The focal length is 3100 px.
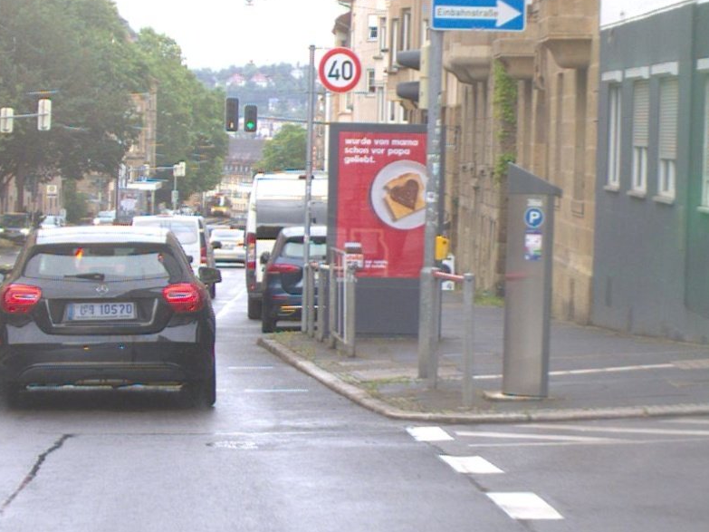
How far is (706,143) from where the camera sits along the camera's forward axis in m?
33.8

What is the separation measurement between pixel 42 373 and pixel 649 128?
19058 mm

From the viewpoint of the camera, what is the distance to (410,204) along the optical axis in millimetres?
37034

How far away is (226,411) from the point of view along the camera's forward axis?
23.2 meters

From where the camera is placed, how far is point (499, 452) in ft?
64.1

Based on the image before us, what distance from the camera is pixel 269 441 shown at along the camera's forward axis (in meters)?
20.5

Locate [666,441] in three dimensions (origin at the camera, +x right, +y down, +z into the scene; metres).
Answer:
(2.02, 1.13, 20.15)

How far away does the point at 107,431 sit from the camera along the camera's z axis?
2095cm

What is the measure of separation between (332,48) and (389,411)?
17.0 metres

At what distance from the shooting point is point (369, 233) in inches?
1458

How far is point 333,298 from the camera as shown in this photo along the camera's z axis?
3985 cm

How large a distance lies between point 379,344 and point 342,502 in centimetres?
1430

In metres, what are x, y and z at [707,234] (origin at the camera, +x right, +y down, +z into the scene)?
(3.80, -0.34, 33.51)

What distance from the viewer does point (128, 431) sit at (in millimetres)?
20997

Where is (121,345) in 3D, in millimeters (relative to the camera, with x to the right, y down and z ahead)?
(-1758, 596, 23383)
